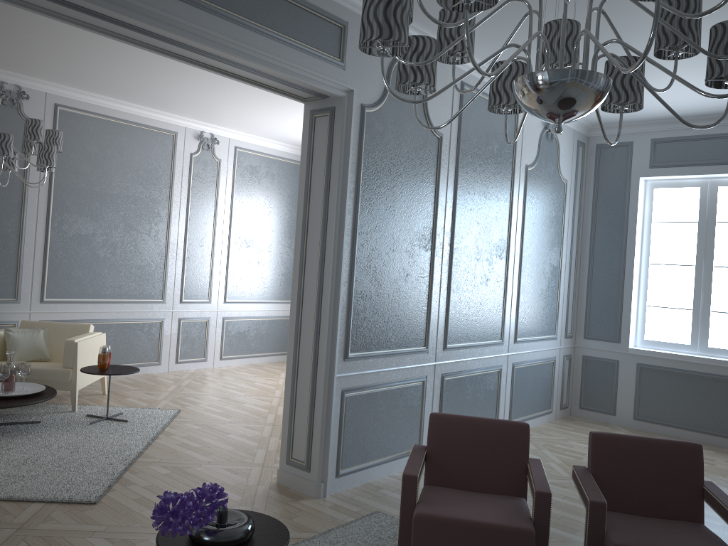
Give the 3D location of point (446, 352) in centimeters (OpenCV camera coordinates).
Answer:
(57, 62, 431)

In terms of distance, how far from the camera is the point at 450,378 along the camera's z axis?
4.35m

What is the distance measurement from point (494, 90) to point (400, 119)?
74.8 inches

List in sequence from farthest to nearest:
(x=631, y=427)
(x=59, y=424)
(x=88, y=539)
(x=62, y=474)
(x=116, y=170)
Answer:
(x=116, y=170), (x=631, y=427), (x=59, y=424), (x=62, y=474), (x=88, y=539)

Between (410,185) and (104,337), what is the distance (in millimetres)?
3210

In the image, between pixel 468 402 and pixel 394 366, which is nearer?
pixel 394 366

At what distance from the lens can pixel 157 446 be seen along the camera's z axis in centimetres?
414

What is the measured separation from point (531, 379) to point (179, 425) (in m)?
2.87

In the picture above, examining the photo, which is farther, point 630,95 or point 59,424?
point 59,424

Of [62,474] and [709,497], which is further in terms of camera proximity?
[62,474]

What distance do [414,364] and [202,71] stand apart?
2.89 m

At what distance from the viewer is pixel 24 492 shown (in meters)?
3.20

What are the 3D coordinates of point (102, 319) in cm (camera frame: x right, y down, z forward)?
(-258, 57, 623)

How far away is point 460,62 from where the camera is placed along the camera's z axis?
1973mm

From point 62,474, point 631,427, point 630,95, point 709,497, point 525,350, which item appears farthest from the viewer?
point 631,427

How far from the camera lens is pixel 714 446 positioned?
5.18 m

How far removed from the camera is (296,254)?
3.62m

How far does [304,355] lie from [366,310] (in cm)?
44

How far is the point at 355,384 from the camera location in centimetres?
360

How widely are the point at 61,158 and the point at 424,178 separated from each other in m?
3.72

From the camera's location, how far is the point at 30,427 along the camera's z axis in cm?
434

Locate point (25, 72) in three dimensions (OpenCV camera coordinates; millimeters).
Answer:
(-2902, -1629, 5411)

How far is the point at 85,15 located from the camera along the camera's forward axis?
249 centimetres
